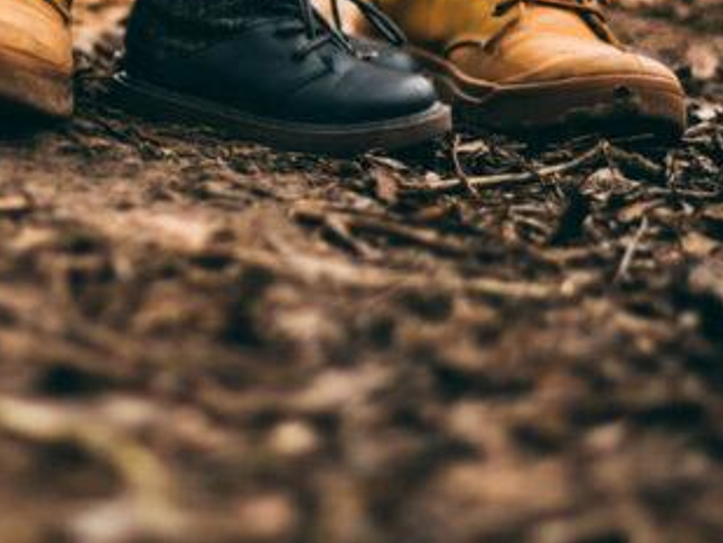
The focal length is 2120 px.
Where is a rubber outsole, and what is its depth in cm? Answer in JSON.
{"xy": [284, 127], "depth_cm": 96.7}
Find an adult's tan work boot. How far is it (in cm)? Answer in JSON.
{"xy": [522, 36], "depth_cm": 103.9}
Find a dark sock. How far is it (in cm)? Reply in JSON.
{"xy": [202, 3], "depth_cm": 97.5}
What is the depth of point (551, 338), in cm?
78.4
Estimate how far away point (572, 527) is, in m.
0.687
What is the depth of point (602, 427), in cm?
73.0
